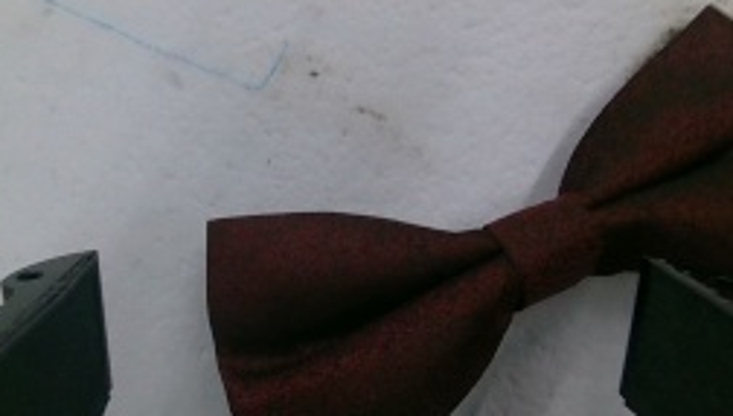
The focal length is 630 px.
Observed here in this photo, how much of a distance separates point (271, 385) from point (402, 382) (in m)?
0.020

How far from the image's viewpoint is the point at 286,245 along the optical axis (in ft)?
0.332

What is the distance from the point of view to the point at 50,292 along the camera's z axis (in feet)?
0.267

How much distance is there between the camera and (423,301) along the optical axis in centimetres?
9.7

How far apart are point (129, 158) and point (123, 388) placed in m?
0.052

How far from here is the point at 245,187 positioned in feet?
0.459

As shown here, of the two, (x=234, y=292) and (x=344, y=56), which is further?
(x=344, y=56)

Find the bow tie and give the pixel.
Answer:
(498, 283)

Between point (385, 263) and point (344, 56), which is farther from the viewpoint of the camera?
point (344, 56)

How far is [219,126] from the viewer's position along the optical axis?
144 mm

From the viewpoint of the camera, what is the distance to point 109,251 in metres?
0.138

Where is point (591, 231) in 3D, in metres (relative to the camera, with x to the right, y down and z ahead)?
(0.034, 0.004, 0.100)

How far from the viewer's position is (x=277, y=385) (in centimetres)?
9.5

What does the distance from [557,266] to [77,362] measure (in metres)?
0.072

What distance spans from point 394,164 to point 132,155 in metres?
0.060

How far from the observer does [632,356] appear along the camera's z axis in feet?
0.327

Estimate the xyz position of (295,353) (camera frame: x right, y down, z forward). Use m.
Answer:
(-0.011, 0.023, 0.099)

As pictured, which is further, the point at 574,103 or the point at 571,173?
the point at 574,103
